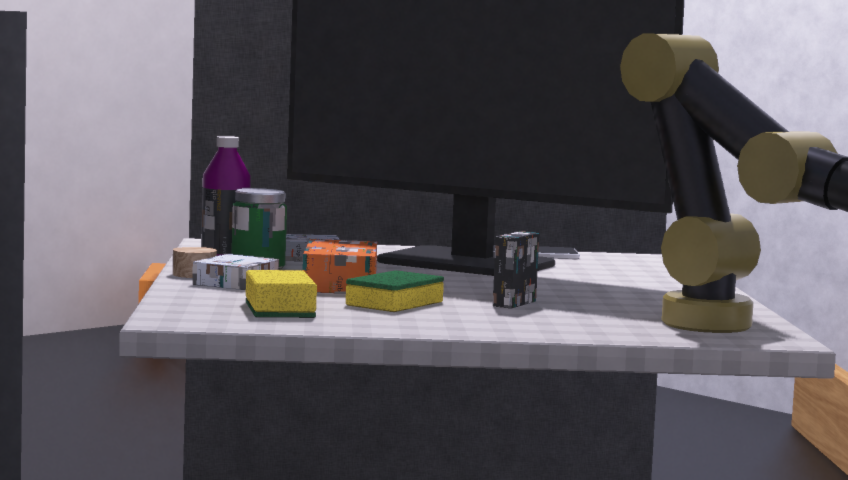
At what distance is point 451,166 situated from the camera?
97.85 inches

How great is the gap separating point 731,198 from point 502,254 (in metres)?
3.086

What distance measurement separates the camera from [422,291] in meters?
2.096

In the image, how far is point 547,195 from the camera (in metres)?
2.423

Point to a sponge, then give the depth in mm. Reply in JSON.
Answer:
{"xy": [394, 291], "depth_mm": 2047}

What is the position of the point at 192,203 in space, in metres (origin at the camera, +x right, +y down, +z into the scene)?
(-0.382, -0.060, 2.891)

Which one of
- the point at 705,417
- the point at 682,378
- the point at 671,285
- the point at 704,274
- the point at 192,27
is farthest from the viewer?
the point at 192,27

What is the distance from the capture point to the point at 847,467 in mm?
4302

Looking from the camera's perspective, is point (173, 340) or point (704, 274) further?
point (704, 274)

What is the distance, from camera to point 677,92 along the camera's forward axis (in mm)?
2025

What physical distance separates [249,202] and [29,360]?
3.161 metres

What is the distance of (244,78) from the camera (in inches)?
112.97

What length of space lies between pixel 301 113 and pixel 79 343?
3198 millimetres

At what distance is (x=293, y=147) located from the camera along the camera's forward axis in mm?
2601

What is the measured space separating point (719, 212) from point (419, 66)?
2.063ft

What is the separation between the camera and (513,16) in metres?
2.421

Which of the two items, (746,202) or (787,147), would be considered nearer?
(787,147)

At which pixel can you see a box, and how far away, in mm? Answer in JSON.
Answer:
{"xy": [229, 270], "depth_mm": 2175}

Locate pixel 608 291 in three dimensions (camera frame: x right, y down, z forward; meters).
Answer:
(0.241, 0.067, 2.285)
